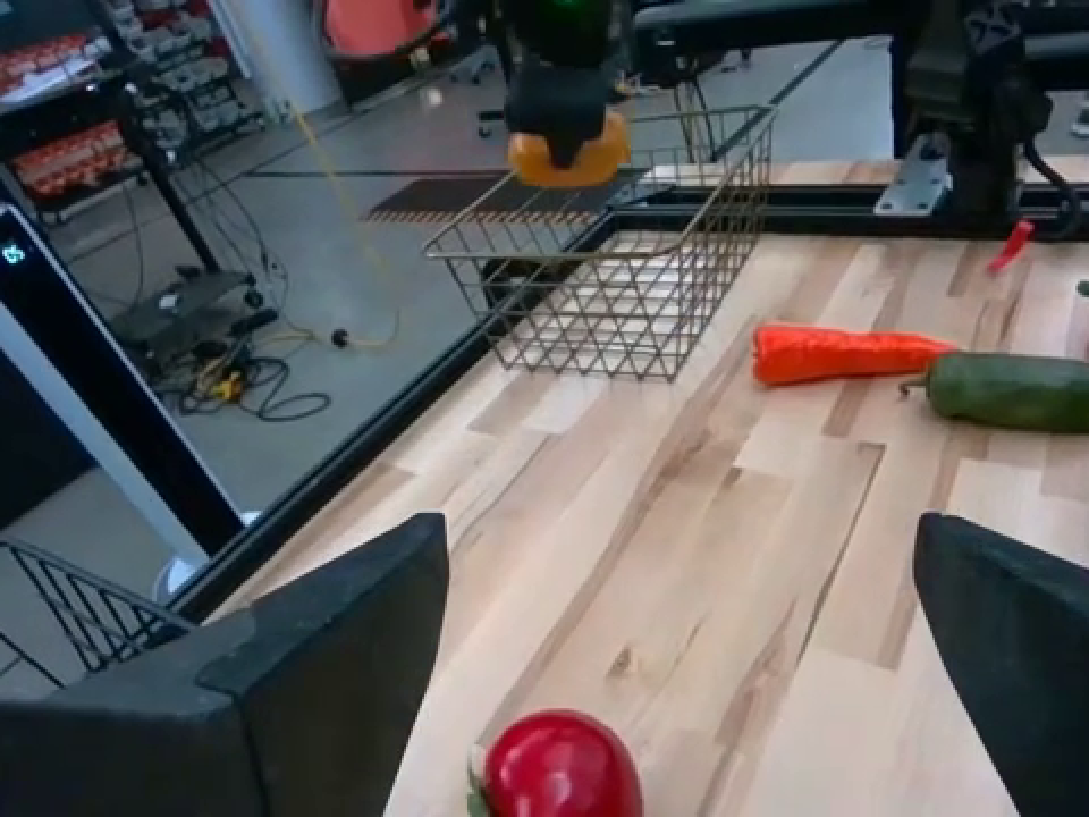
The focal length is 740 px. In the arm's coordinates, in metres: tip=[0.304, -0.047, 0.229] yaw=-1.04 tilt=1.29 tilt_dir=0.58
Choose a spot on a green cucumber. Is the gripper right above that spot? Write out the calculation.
Green cucumber: pixel (1024, 393)
Where the gripper would land: below the image
Error right in the image ~ 0.199 m
Error up in the image ~ 0.282 m
Image right, in the arm's axes = (cos(yaw), sin(yaw)) = (cos(-1.04), sin(-1.04)) = (0.506, -0.862)
Image up, in the arm's axes = (-sin(yaw), cos(yaw)) = (0.862, 0.506)
Move = error right * image right + error up * image up = 0.199 * (0.506, -0.862) + 0.282 * (0.862, 0.506) = (0.344, -0.029) m
New position = tip + move = (0.304, -0.047) + (0.344, -0.029) = (0.648, -0.076) m
Distance to move = sqrt(0.344**2 + (-0.029)**2) = 0.345 m
Lined up (within 0.02 m)? 0.345 >= 0.02, so no
